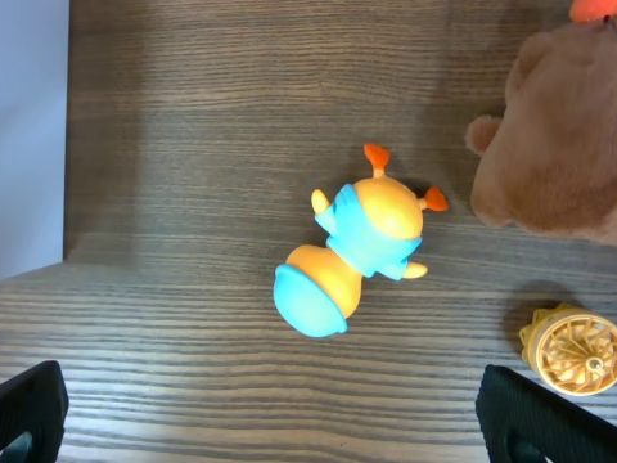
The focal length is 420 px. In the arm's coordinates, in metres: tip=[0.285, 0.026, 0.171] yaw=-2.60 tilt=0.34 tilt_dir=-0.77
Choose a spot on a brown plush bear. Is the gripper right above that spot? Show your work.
Brown plush bear: at (594, 129)
Spot straight below the gripper: (298, 266)
Offset right in the image ≈ 0.127 m
Offset up in the image ≈ 0.071 m
Image right, in the arm's axes = (cos(yaw), sin(yaw)) = (cos(-2.60), sin(-2.60)) = (-0.857, -0.516)
Image up, in the arm's axes = (-sin(yaw), cos(yaw)) = (0.516, -0.857)
Move = offset right · image right + offset up · image up = 0.127 · (-0.857, -0.516) + 0.071 · (0.516, -0.857) = (-0.072, -0.126) m
Target = tip + move = (0.285, 0.026) + (-0.072, -0.126) = (0.213, -0.100) m
Length of the move = √((-0.072)² + (-0.126)²) = 0.145 m
Lined up (within 0.02 m)? 0.145 ≥ 0.02, so no
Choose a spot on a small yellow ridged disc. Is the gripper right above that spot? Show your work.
Small yellow ridged disc: at (575, 350)
Spot straight below the gripper: (298, 266)
Offset right in the image ≈ 0.161 m
Offset up in the image ≈ -0.048 m
Image right, in the arm's axes = (cos(yaw), sin(yaw)) = (cos(-2.60), sin(-2.60)) = (-0.857, -0.516)
Image up, in the arm's axes = (-sin(yaw), cos(yaw)) = (0.516, -0.857)
Move = offset right · image right + offset up · image up = 0.161 · (-0.857, -0.516) + (-0.048) · (0.516, -0.857) = (-0.163, -0.042) m
Target = tip + move = (0.285, 0.026) + (-0.163, -0.042) = (0.122, -0.016) m
Length of the move = √((-0.163)² + (-0.042)²) = 0.168 m
Lined up (within 0.02 m)? 0.168 ≥ 0.02, so no
